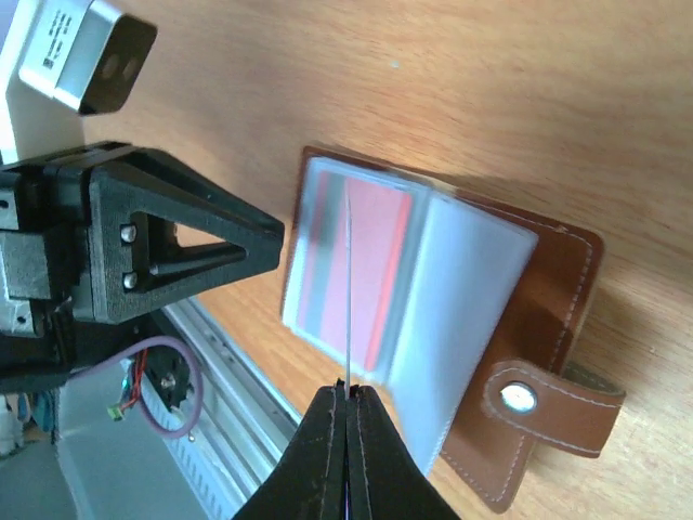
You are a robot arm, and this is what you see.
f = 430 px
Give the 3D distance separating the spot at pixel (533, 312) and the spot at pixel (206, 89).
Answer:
They're about 26.4 cm apart.
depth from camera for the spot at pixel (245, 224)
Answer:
The depth is 19.1 cm.
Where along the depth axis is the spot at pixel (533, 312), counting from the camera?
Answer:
Looks like 14.8 cm.
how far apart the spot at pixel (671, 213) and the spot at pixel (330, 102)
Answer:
About 15.3 cm apart.
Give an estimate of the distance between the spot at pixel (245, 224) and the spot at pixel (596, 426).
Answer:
14.9 cm or so.
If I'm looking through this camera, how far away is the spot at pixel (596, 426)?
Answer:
Somewhere near 11.5 cm.
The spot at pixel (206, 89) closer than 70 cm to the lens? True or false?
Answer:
True.
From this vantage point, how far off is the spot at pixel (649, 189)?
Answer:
Depth: 12.6 cm.
